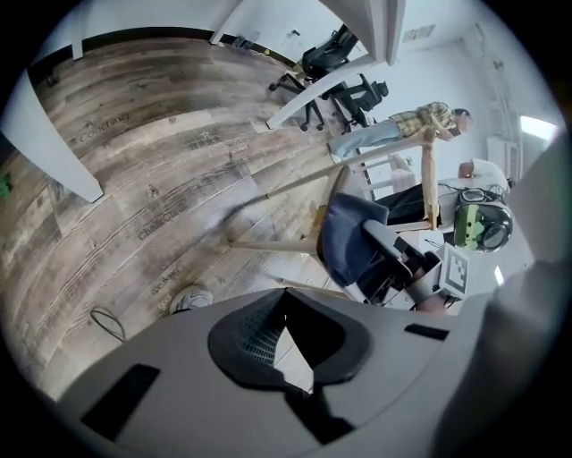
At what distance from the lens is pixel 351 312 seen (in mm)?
65

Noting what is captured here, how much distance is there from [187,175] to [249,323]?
538 millimetres

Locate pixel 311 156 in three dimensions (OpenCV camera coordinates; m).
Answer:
(0.229, -0.583, 1.041)

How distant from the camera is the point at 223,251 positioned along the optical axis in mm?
488

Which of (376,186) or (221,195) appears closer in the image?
(221,195)

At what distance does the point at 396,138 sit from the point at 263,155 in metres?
1.319

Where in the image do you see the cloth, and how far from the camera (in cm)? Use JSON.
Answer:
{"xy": [353, 237], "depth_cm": 20.3}

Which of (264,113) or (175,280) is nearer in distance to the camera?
(175,280)

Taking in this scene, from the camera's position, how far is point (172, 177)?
1.236ft

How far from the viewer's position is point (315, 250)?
0.224m

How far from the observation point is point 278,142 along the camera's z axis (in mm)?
777

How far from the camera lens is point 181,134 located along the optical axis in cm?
39.5

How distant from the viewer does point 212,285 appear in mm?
438

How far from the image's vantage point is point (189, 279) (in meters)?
0.387

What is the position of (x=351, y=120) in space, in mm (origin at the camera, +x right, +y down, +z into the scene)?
(1251, -1953, 1960)

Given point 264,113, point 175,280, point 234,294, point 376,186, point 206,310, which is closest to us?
point 206,310

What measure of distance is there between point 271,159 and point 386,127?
1161mm

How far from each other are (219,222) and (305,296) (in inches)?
19.05
